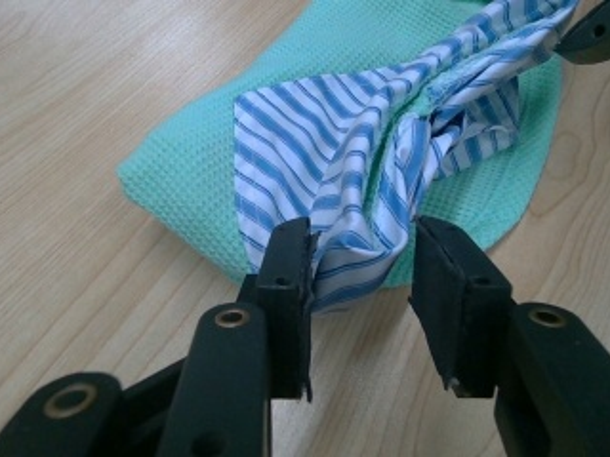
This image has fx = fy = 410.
What's the distance to pixel x=90, y=364 from the camera position (cm)? Leave out the unit.

14.1

does the green cloth near x=193, y=162 sit further than 8 cm away from the lens
(yes/no)

Yes

Tell me the distance from the viewpoint to pixel x=605, y=313. [cm] Leave out the unit.

13.3

